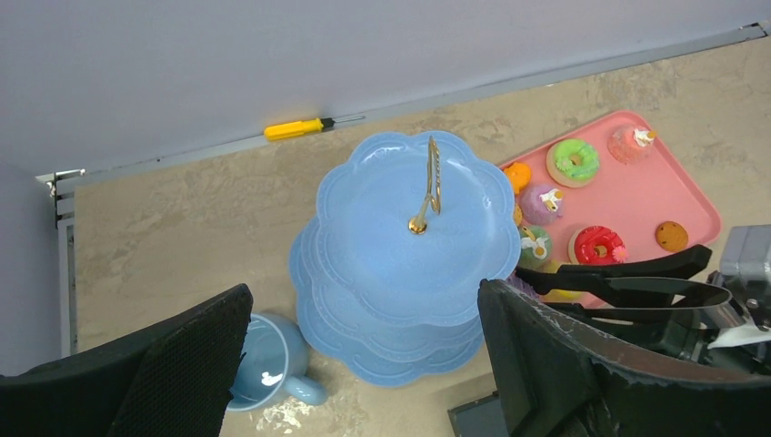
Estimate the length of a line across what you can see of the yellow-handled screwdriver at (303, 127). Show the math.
Actual size ≈ 14.7 cm
Edges: (265, 134), (364, 116)
Apparent size = √((364 − 265)² + (134 − 116)²) = 101 px
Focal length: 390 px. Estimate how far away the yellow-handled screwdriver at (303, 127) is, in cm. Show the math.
Depth = focal length × actual size ÷ apparent size = 390 × 14.7 ÷ 101 = 56.8 cm
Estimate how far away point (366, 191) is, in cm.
31.2
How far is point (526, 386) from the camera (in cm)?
11.0
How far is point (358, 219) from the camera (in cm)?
30.4
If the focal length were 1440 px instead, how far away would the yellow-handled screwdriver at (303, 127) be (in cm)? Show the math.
Depth = focal length × actual size ÷ apparent size = 1440 × 14.7 ÷ 101 = 209.6 cm
